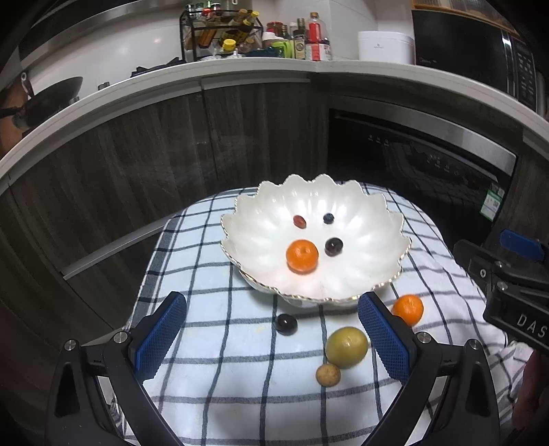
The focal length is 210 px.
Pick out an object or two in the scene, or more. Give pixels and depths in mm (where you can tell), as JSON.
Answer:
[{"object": "blueberry", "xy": [329, 218], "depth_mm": 380}, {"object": "white pot", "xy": [384, 46]}, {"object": "small brown fruit", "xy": [328, 375], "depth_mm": 175}, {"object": "checked cloth", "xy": [213, 377], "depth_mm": 193}, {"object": "yellow-green fruit", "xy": [347, 347], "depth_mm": 181}, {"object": "mandarin", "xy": [302, 256], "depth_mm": 287}]

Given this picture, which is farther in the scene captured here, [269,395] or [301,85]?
[301,85]

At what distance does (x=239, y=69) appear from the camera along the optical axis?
407 millimetres

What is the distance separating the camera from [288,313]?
0.261 meters

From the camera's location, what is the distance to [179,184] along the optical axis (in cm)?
51.5

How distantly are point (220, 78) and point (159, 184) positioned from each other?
0.316 meters

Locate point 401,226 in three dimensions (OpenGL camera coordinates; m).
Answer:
(0.200, 0.012, -0.280)

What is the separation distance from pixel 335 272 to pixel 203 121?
0.463 metres

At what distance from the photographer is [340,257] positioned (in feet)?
1.051

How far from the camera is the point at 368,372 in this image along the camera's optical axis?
18.4cm

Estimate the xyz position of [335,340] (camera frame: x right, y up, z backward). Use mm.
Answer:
(66, -110, -191)

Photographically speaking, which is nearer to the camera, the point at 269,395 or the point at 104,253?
the point at 269,395

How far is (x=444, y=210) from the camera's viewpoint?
41.3 centimetres

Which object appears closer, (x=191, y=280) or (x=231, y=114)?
(x=191, y=280)

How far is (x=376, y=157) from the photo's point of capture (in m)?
0.541

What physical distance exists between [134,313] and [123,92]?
438mm

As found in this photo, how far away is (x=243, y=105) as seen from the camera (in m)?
0.492

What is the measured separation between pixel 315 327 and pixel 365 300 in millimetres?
164
